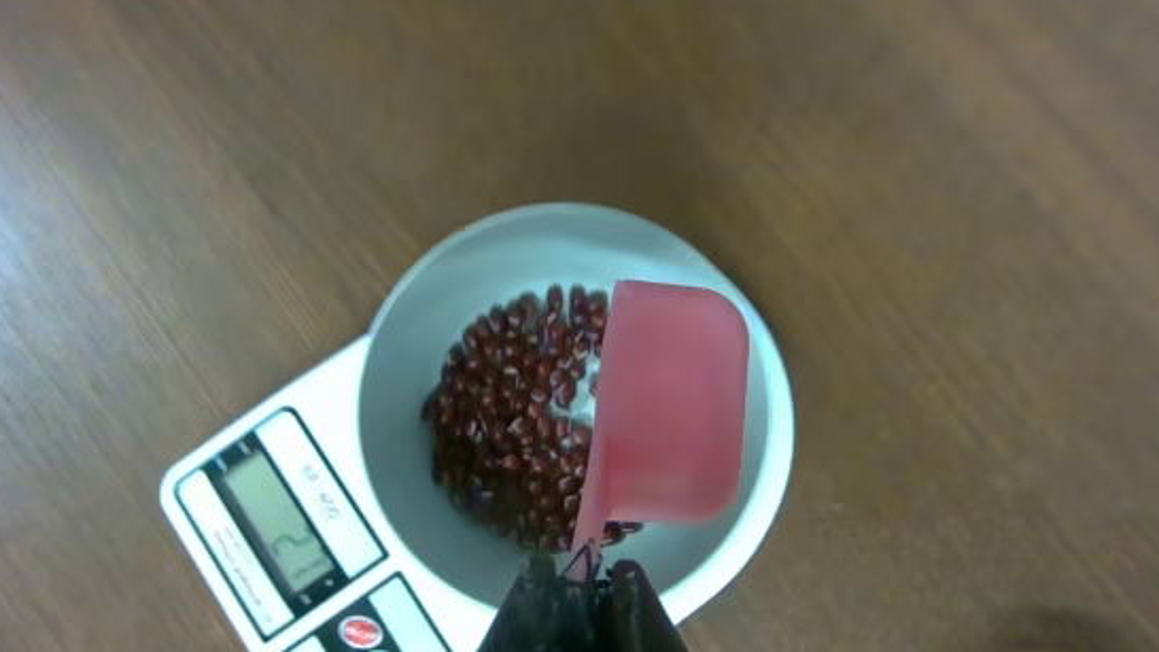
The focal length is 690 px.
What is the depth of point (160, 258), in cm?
28.4
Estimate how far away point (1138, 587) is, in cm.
28.5
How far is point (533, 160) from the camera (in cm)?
30.2
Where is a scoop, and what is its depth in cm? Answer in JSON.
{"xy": [665, 466], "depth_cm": 11.4}
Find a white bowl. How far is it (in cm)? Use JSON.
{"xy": [542, 245], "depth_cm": 22.4}
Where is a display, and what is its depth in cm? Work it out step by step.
Position in the image: (264, 498)
Opposite edges: (237, 463), (313, 581)
Size in pixels = sqrt((313 - 237)^2 + (581 - 463)^2) = 140 px
True size: about 5.2 cm
Depth = focal length * true size / size in pixels = 690 * 5.2 / 140 = 25.6 cm
